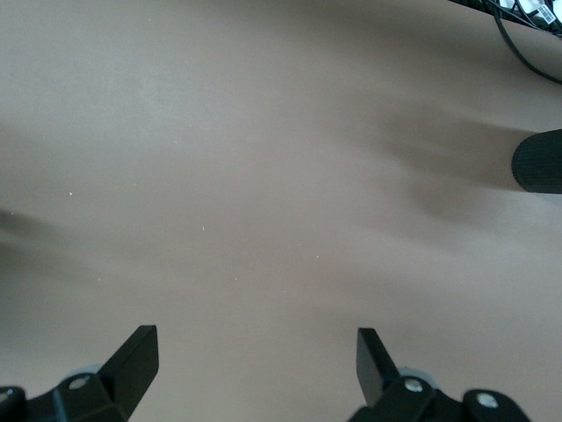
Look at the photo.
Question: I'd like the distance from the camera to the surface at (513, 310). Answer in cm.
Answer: Approx. 56.5 centimetres.

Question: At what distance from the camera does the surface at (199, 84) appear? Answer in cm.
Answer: Approx. 52.6 centimetres.

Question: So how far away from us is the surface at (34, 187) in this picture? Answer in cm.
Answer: Approx. 54.1 centimetres.

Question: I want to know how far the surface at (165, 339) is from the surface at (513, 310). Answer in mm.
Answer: Approx. 586 millimetres.

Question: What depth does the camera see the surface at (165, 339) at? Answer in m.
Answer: Approx. 0.567 metres.

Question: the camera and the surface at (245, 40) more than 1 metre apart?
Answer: No.

